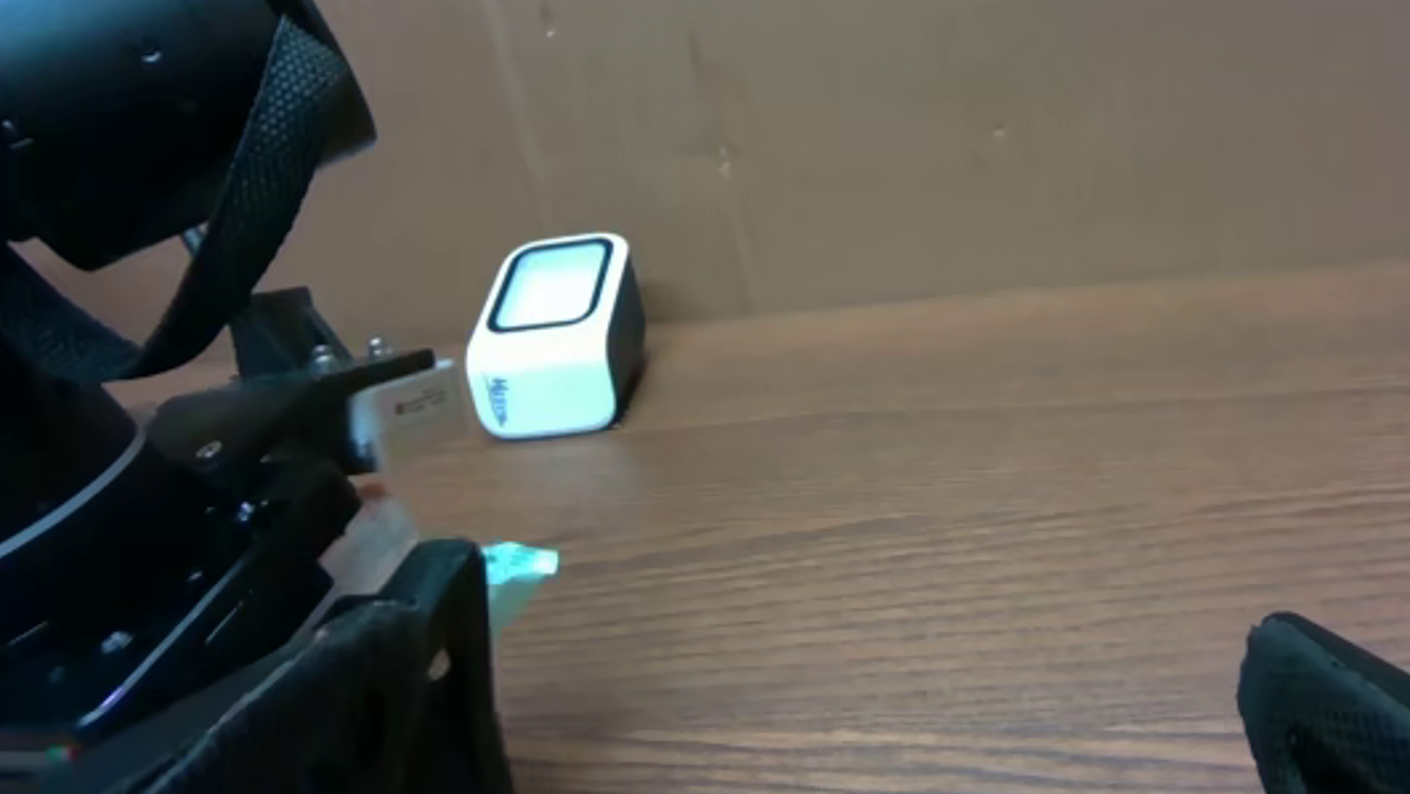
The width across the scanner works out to 10.9 cm.
